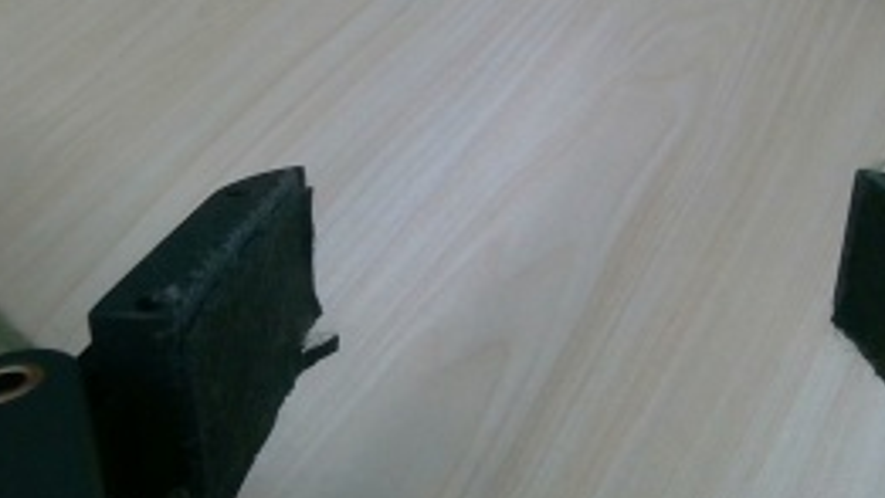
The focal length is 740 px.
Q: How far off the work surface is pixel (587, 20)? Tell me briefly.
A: Measured up from the work surface, pixel (587, 20) is at 0 centimetres.
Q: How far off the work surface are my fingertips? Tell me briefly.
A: To bring its tips level with the work surface, the hand must descend 14 centimetres.
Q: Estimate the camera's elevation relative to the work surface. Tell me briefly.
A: The lens's height over the work surface is 24 centimetres.
